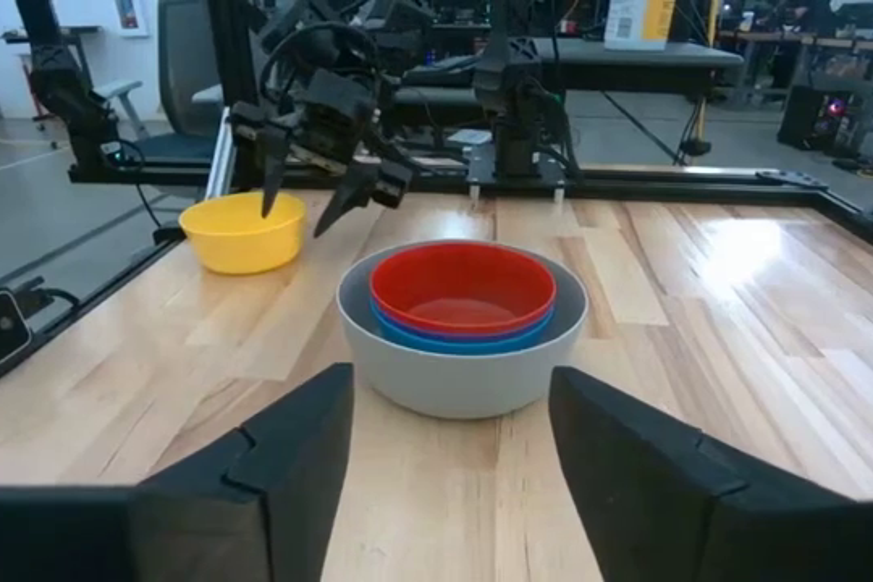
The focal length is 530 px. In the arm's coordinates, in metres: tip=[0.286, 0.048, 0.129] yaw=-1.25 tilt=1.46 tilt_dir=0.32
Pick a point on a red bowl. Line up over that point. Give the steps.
Red bowl: at (455, 288)
Going straight down, the gripper lands: below the image
Offset right in the image ≈ 0.019 m
Offset up in the image ≈ 0.256 m
Image right, in the arm's axes = (cos(yaw), sin(yaw)) = (cos(-1.25), sin(-1.25)) = (0.315, -0.949)
Image up, in the arm's axes = (-sin(yaw), cos(yaw)) = (0.949, 0.315)
Move = offset right × image right + offset up × image up = 0.019 × (0.315, -0.949) + 0.256 × (0.949, 0.315) = (0.249, 0.063) m
Target = tip + move = (0.286, 0.048) + (0.249, 0.063) = (0.535, 0.111) m
Length of the move = √(0.249² + 0.063²) = 0.257 m
Lined up before moving (within 0.02 m)? 0.257 ≥ 0.02, so no
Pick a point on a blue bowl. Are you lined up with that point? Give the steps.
Blue bowl: at (401, 337)
Going straight down, the gripper lands: below the image
Offset right in the image ≈ -0.017 m
Offset up in the image ≈ 0.164 m
Image right, in the arm's axes = (cos(yaw), sin(yaw)) = (cos(-1.25), sin(-1.25)) = (0.315, -0.949)
Image up, in the arm's axes = (-sin(yaw), cos(yaw)) = (0.949, 0.315)
Move = offset right × image right + offset up × image up = -0.017 × (0.315, -0.949) + 0.164 × (0.949, 0.315) = (0.150, 0.068) m
Target = tip + move = (0.286, 0.048) + (0.150, 0.068) = (0.436, 0.116) m
Length of the move = √(0.150² + 0.068²) = 0.165 m
Lined up (within 0.02 m)? 0.165 ≥ 0.02, so no
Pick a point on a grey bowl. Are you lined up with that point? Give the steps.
Grey bowl: at (451, 387)
Going straight down, the gripper lands: below the image
Offset right in the image ≈ 0.010 m
Offset up in the image ≈ 0.140 m
Image right, in the arm's axes = (cos(yaw), sin(yaw)) = (cos(-1.25), sin(-1.25)) = (0.315, -0.949)
Image up, in the arm's axes = (-sin(yaw), cos(yaw)) = (0.949, 0.315)
Move = offset right × image right + offset up × image up = 0.010 × (0.315, -0.949) + 0.140 × (0.949, 0.315) = (0.136, 0.035) m
Target = tip + move = (0.286, 0.048) + (0.136, 0.035) = (0.422, 0.083) m
Length of the move = √(0.136² + 0.035²) = 0.140 m
Lined up (within 0.02 m)? 0.140 ≥ 0.02, so no
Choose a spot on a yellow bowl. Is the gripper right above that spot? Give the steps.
Yellow bowl: at (246, 243)
Going straight down, the gripper lands: below the image
Offset right in the image ≈ -0.160 m
Offset up in the image ≈ 0.347 m
Image right, in the arm's axes = (cos(yaw), sin(yaw)) = (cos(-1.25), sin(-1.25)) = (0.315, -0.949)
Image up, in the arm's axes = (-sin(yaw), cos(yaw)) = (0.949, 0.315)
Move = offset right × image right + offset up × image up = -0.160 × (0.315, -0.949) + 0.347 × (0.949, 0.315) = (0.279, 0.261) m
Target = tip + move = (0.286, 0.048) + (0.279, 0.261) = (0.565, 0.309) m
Length of the move = √(0.279² + 0.261²) = 0.382 m
Lined up (within 0.02 m)? 0.382 ≥ 0.02, so no
